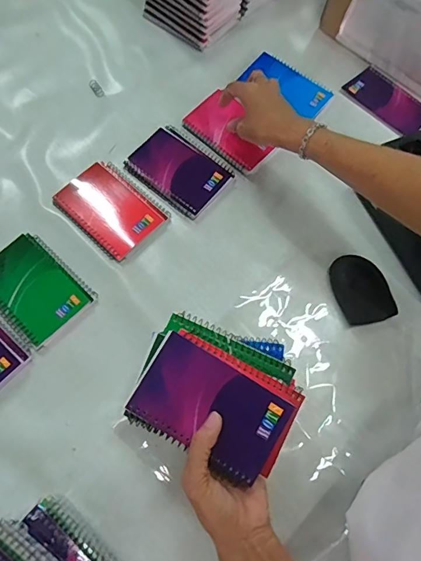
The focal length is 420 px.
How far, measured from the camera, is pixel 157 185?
58.8 cm

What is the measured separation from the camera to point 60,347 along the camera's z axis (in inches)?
19.66

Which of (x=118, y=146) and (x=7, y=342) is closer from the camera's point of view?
(x=7, y=342)

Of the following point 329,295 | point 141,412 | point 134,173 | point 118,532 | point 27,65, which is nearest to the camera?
point 141,412

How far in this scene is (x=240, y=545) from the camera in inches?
13.72

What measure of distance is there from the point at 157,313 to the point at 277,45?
48.5 centimetres

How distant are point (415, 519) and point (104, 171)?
1.726ft

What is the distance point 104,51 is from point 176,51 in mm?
127

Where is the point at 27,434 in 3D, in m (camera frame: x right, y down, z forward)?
(-0.202, 0.171, 0.464)

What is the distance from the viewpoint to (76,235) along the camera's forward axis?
564 mm

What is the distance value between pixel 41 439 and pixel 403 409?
0.408 m

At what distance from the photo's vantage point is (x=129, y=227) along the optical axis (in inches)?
21.82

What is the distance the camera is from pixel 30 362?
0.490m

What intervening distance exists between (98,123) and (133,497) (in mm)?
508

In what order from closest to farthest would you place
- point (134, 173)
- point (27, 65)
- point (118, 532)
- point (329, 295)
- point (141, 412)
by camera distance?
point (141, 412) → point (118, 532) → point (329, 295) → point (134, 173) → point (27, 65)

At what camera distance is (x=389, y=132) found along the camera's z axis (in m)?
0.627

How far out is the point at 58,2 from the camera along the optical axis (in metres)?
0.739

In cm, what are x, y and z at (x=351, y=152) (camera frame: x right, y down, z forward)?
(14.3, -13.0, 42.5)

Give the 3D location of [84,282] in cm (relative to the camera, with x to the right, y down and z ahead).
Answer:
(-15.9, 0.3, 53.1)

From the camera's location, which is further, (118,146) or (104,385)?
(118,146)

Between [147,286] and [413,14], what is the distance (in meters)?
0.509

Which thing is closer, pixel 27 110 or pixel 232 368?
pixel 232 368

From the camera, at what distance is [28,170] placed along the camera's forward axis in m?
0.596
